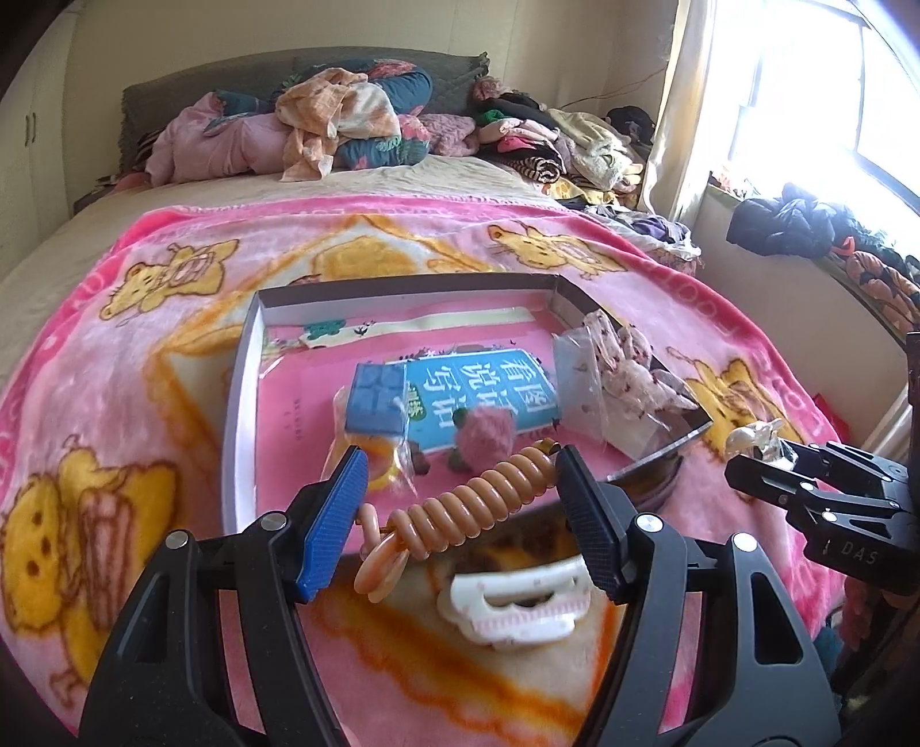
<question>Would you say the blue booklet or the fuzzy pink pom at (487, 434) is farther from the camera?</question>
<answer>blue booklet</answer>
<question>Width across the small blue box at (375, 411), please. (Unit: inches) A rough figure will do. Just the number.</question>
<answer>1</answer>
